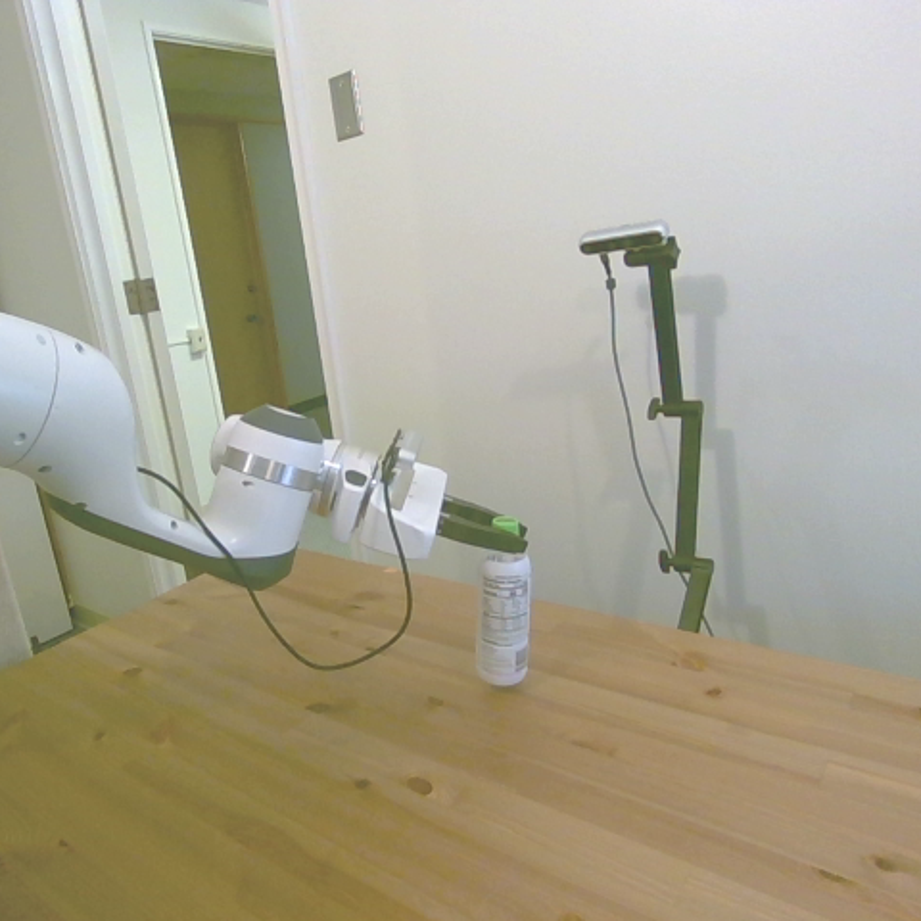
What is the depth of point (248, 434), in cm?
72.3
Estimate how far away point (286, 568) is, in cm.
74.4
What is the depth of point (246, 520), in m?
0.716
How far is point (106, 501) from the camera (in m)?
0.601
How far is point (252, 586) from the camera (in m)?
0.730
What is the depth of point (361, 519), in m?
0.764
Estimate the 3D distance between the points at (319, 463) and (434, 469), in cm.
20.7
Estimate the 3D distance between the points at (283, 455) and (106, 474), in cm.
17.7
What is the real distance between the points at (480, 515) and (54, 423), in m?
0.467
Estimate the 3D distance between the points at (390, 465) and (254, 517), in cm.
22.0
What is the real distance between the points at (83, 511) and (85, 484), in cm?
2.8
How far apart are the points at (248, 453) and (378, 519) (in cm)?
14.2
